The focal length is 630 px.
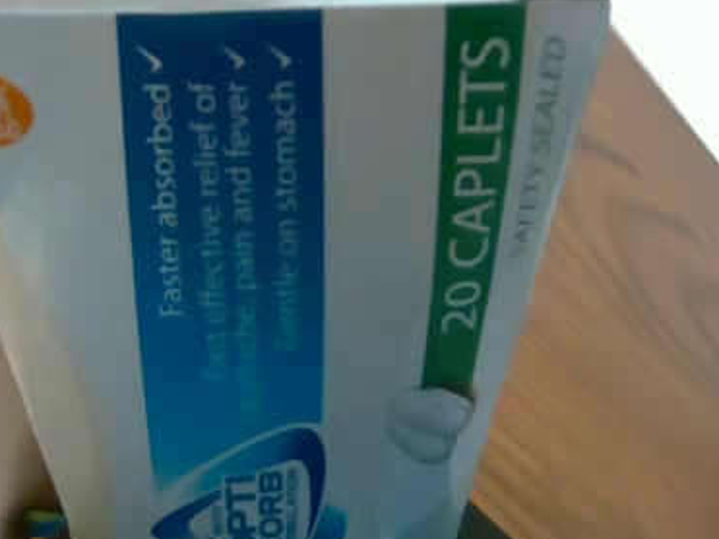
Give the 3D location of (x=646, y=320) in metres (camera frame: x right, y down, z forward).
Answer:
(0.215, 0.040, 0.518)

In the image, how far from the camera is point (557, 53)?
56 millimetres

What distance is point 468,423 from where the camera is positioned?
65 mm

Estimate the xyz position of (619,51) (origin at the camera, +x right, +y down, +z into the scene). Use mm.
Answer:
(184, -157, 490)

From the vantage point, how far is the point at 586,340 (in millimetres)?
478

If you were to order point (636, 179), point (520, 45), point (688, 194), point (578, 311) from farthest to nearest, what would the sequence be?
point (688, 194) > point (636, 179) > point (578, 311) > point (520, 45)

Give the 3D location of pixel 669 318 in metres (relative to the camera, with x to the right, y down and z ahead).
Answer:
(0.240, 0.039, 0.536)

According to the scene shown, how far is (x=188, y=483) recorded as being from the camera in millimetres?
60

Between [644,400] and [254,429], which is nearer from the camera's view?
[254,429]

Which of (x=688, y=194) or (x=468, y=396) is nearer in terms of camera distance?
(x=468, y=396)

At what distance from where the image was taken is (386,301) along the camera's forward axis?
0.193ft

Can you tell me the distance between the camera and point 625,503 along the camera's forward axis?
51.1cm

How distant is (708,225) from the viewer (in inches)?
22.18

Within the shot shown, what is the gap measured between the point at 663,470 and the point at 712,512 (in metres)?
0.086

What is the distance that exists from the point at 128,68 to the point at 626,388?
1.704ft

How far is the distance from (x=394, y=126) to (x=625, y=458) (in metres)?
0.519

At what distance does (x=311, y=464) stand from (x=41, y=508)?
0.857 feet

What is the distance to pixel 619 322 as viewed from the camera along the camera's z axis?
0.500 m

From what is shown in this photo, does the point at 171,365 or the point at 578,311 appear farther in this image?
the point at 578,311

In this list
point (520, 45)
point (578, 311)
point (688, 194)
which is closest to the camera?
point (520, 45)

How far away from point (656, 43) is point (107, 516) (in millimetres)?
504

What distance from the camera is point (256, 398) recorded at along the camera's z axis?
0.192ft

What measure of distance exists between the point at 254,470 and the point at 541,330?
16.26 inches
